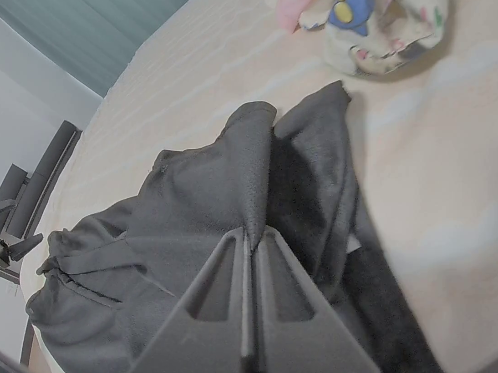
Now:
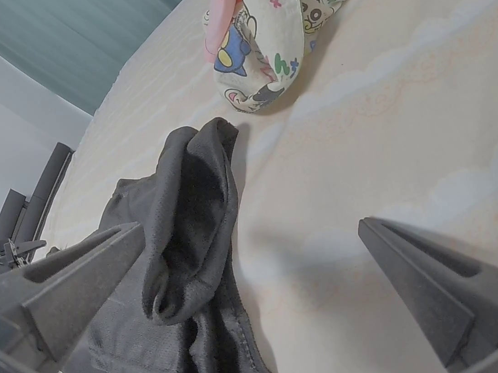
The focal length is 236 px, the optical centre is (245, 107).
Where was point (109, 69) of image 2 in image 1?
[123, 49]
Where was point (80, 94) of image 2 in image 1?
[90, 73]
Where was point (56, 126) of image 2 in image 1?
[63, 104]
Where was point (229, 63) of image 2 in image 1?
[349, 18]
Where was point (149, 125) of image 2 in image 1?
[194, 98]
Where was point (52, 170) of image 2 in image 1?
[56, 148]
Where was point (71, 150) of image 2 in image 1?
[77, 129]
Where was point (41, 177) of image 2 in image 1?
[44, 154]
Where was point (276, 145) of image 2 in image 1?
[421, 112]
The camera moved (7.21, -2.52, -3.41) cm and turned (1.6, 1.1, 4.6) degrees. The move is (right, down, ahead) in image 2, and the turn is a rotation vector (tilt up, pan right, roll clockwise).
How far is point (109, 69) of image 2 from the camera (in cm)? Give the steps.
In image 1: (123, 49)
Lens distortion: too large to triangulate
Depth ~ 198.1 cm
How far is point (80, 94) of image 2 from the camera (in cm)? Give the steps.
In image 1: (90, 73)
Lens distortion: too large to triangulate
Depth ~ 219.9 cm
